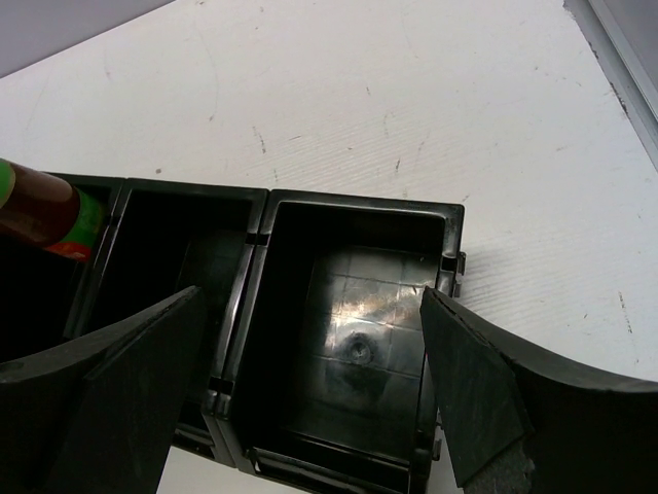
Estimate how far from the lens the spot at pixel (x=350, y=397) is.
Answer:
28.3 cm
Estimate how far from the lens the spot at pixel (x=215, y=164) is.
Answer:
37.7 cm
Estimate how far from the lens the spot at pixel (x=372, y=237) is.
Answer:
28.2 cm
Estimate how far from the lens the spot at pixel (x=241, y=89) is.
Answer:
39.5 cm
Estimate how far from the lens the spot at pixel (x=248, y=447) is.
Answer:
24.8 cm
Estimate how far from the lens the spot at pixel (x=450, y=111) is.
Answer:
32.6 cm
